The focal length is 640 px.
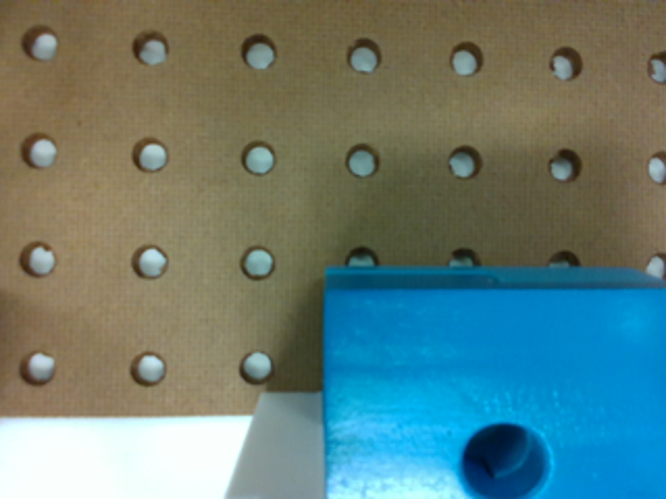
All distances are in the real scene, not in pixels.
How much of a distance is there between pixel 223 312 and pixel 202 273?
0.011m

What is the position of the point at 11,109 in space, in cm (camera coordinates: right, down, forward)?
(-7.5, -3.2, 15.0)

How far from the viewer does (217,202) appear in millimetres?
154

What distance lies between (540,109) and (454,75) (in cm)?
2.3

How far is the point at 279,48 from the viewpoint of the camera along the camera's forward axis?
6.10 inches

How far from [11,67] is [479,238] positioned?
0.389 ft

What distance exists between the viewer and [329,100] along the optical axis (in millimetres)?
156

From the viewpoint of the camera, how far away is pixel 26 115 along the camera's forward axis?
150 millimetres

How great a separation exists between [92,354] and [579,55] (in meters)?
0.140

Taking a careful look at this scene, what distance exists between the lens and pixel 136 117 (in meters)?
0.152

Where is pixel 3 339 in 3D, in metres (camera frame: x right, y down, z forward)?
(-0.077, 0.021, 0.150)

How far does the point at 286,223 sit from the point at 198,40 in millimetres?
48

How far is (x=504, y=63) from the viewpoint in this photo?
0.159 meters

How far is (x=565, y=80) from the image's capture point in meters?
0.161

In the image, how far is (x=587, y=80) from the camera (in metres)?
0.161

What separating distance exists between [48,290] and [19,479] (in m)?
0.045

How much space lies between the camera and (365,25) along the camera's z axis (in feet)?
0.514

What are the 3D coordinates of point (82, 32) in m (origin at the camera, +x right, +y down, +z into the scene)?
(-0.059, -0.051, 0.152)
